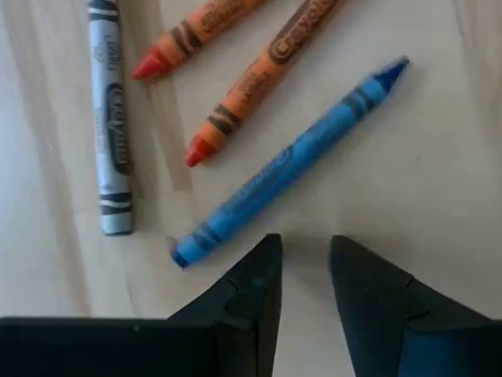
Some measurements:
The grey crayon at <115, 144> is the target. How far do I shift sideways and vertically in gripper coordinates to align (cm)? 6.2 cm left, then 3.2 cm up
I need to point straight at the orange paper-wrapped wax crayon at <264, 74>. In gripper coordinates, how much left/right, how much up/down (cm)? 1.5 cm left, then 5.3 cm up
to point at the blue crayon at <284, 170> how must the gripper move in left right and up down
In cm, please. 0.9 cm left, then 2.5 cm up
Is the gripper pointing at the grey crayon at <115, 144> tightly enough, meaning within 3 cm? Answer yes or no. no
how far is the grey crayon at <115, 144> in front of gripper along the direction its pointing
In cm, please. approximately 1.1 cm
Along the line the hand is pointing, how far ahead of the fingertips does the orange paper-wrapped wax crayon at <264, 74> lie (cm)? approximately 1.3 cm
